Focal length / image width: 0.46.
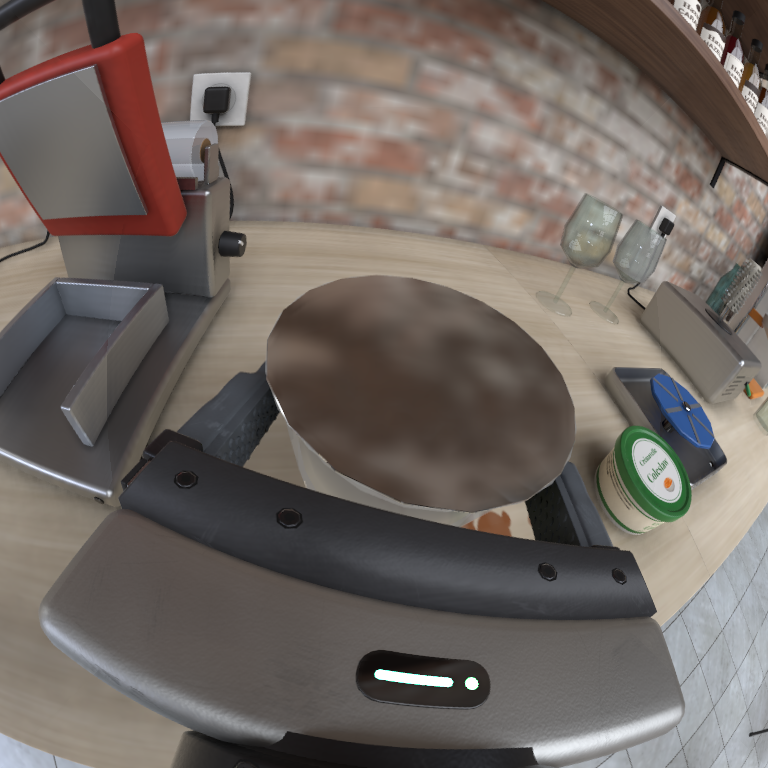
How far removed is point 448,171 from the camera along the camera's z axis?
0.513 m

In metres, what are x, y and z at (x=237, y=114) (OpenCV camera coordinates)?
(-0.207, -0.381, 0.367)

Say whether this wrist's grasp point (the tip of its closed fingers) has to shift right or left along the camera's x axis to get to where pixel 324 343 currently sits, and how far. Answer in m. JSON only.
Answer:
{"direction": "left", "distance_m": 0.031}

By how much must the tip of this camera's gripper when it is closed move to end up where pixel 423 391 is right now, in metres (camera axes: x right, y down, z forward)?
(0.000, -0.007, -0.044)

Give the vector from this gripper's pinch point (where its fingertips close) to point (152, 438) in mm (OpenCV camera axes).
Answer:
(-180, 30, 64)

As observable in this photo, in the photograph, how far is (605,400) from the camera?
1.204 ft

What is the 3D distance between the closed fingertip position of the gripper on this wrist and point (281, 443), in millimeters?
128

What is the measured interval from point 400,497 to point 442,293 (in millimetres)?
104

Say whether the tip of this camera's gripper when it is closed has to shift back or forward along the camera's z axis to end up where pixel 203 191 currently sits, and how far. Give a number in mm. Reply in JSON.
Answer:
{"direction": "forward", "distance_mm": 81}

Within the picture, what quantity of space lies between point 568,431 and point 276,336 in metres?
0.104

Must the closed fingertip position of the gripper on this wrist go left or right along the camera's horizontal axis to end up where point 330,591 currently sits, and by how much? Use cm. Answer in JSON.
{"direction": "left", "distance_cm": 2.0}

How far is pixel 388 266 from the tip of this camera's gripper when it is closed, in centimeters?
36.0

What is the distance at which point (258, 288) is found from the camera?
0.370 meters

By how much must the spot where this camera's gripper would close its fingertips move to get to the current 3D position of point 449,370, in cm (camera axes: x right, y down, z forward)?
(1.0, -1.4, -3.4)

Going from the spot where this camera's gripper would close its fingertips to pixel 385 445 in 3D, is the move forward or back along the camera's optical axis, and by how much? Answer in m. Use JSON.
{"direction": "back", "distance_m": 0.061}

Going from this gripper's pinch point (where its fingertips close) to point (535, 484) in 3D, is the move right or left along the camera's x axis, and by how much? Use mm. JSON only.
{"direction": "right", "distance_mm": 31}

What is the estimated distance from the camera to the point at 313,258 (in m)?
0.443

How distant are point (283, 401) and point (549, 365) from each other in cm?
10.5

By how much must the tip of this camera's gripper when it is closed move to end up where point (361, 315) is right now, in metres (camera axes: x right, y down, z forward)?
(-0.020, -0.035, -0.023)

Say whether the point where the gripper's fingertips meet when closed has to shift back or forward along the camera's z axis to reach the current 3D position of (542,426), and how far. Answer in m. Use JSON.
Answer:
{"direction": "back", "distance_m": 0.043}
